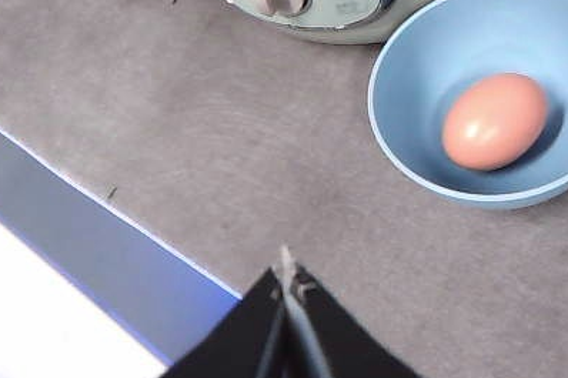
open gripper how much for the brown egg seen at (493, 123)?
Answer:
Approximately 6 centimetres.
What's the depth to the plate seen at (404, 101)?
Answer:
The depth is 35 centimetres.
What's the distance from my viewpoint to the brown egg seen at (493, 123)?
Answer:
I'd say 32 centimetres.
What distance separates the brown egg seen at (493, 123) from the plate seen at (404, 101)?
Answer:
Best guess: 5 centimetres.
